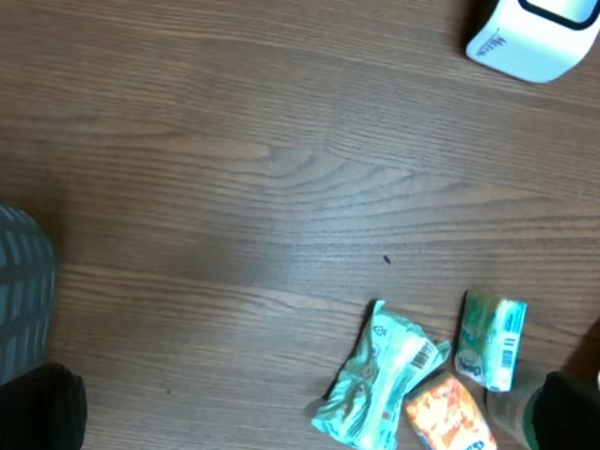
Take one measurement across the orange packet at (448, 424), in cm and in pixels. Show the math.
True span: about 5.5 cm
Edges: (424, 441), (477, 405)
Span in the image = sqrt((477 - 424)^2 + (441 - 405)^2) = 64 px
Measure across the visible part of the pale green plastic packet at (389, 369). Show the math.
True span: about 11.2 cm
Edges: (349, 444), (414, 324)
Span in the image = sqrt((414 - 349)^2 + (444 - 324)^2) = 136 px
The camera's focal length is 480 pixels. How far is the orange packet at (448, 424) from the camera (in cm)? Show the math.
Depth = focal length * true span / span in the image = 480 * 5.5 / 64 = 41.2 cm
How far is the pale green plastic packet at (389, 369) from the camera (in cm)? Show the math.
Depth = focal length * true span / span in the image = 480 * 11.2 / 136 = 39.5 cm
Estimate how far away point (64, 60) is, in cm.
39.0
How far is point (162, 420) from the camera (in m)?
0.398
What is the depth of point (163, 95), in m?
0.401
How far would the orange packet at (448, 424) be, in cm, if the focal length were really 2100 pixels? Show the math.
Depth = focal length * true span / span in the image = 2100 * 5.5 / 64 = 180.5 cm
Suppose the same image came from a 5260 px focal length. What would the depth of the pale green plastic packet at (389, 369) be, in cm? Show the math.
Depth = focal length * true span / span in the image = 5260 * 11.2 / 136 = 433.2 cm
